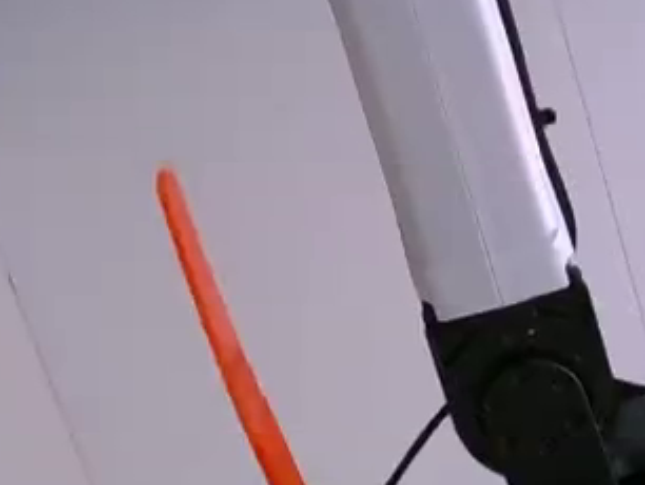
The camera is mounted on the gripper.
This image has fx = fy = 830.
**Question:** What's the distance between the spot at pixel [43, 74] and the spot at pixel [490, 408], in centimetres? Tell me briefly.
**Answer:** It comes to 68.0 cm.

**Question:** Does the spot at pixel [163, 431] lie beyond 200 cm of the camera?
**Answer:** No

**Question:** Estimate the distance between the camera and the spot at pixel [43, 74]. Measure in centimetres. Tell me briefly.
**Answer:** Roughly 82.5 cm from the viewpoint.

